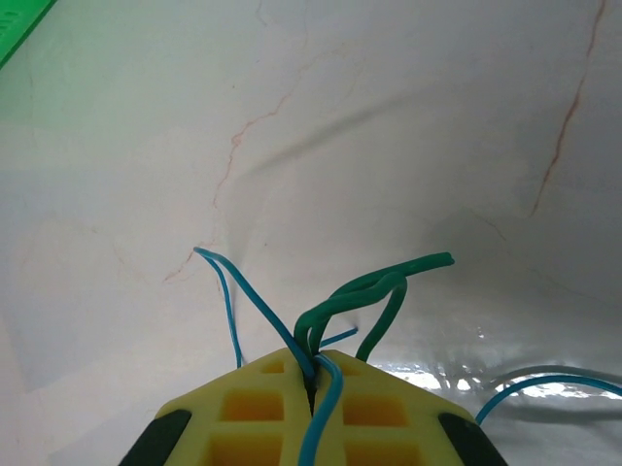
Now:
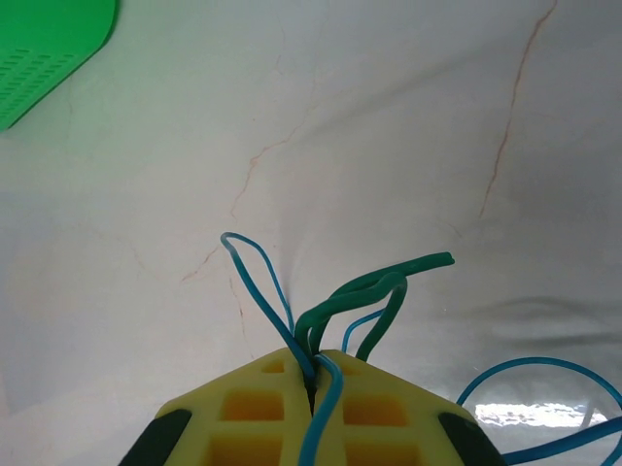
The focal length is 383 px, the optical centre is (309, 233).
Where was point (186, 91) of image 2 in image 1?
[152, 54]
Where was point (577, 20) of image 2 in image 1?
out of view
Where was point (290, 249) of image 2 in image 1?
[283, 248]
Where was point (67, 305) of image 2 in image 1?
[51, 300]
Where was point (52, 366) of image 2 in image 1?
[44, 362]
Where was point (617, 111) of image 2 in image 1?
out of view
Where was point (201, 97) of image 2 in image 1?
[170, 61]
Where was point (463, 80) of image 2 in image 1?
[510, 21]
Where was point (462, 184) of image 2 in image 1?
[505, 170]
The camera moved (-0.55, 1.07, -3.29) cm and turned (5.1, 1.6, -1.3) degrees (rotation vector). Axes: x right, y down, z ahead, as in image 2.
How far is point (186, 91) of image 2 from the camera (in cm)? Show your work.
Same point in image 1: (152, 54)
Lens distortion: small
Corrected for the turn = (152, 54) rotated by (-5.1, -1.6, 1.3) degrees = (149, 89)
Disparity in x = 149 - 186 = -37 px
Pixels from centre = 149 - 309 = -160 px
Depth = (focal length * move right - pixels from centre * move ahead) / disparity = (383 * (-0.55) - (-160) * (-3.29)) / (-37) = (-210.65 - 526.4) / (-37) = -737.05 / (-37) = 19.9 cm
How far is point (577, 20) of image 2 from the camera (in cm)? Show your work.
Same point in image 1: out of view, so can't triangulate
Depth: about 11.3 cm
